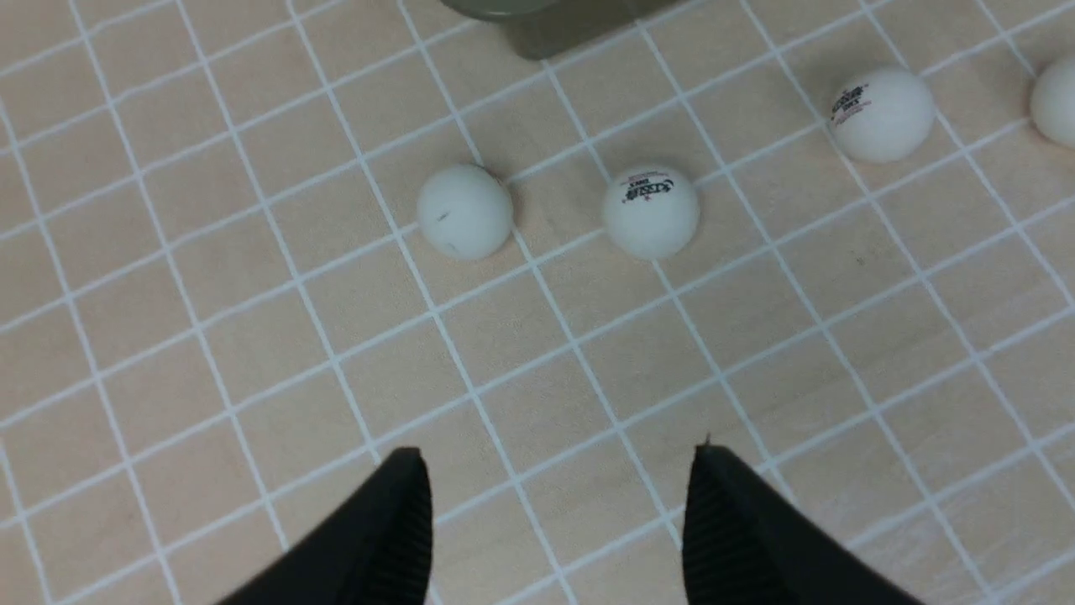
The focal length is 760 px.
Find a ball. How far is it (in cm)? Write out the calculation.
Position in the image: (883, 106)
Edges: (868, 72), (897, 160)
Apparent span = √((897 - 868)² + (160 - 72)²) = 93 px
True span ≈ 3.7 cm
Distance = focal length · true span / apparent span = 760 · 3.7 / 93 = 30.2 cm
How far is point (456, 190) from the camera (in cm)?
29.5
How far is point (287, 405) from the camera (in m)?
0.317
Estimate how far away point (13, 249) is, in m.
0.339
